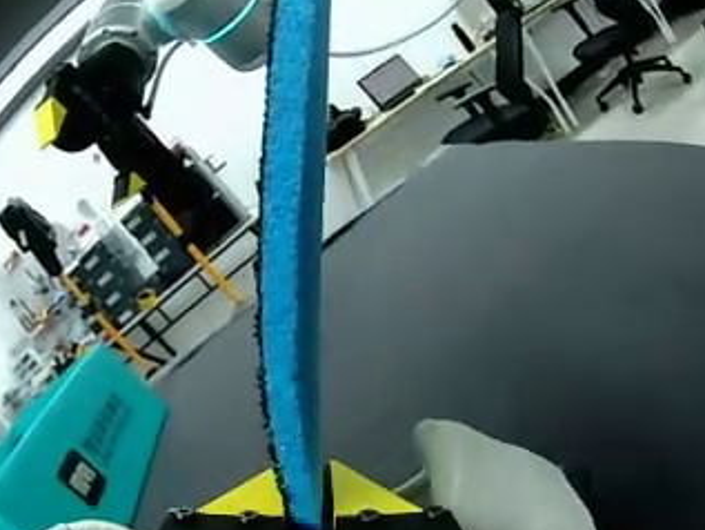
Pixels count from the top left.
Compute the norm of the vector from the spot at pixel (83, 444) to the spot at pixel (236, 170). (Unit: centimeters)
Around 275.1 cm, point to point.
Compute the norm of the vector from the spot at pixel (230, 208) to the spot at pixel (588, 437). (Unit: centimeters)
Around 262.2 cm, point to point.
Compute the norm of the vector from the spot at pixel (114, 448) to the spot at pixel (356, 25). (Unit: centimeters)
Around 311.9 cm, point to point.
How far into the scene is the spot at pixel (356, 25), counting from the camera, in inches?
The spot at pixel (356, 25) sits about 116.6 in away.
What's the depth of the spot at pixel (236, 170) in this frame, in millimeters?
3030 mm or so.
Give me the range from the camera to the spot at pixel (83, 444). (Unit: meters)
Looks like 0.451 m.
